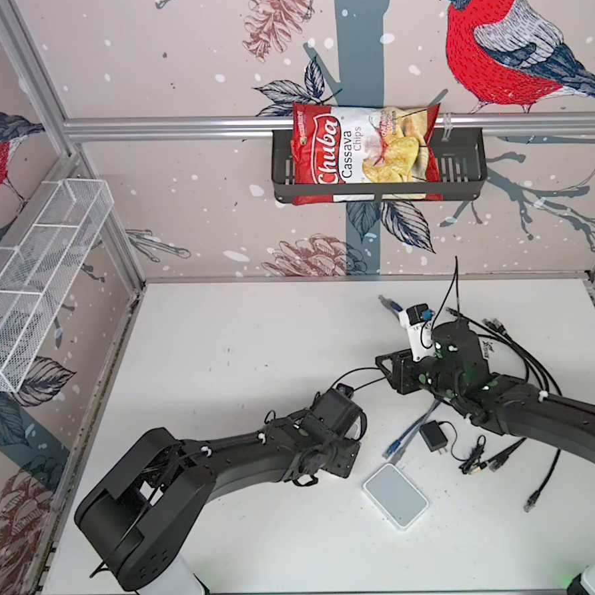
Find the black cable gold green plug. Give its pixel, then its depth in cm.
(489, 323), 114.2 cm
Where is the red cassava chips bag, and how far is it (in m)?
(331, 143), 0.907 m
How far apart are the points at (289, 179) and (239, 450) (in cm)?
59.1
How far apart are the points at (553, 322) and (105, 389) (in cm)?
105.2
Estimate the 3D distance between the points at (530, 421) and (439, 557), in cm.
36.1
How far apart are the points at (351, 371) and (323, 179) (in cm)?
38.8
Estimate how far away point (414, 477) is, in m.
0.90
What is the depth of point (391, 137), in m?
0.89
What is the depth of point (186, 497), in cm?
45.6
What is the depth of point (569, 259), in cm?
124.9
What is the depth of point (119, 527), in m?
0.46
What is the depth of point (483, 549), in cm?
82.8
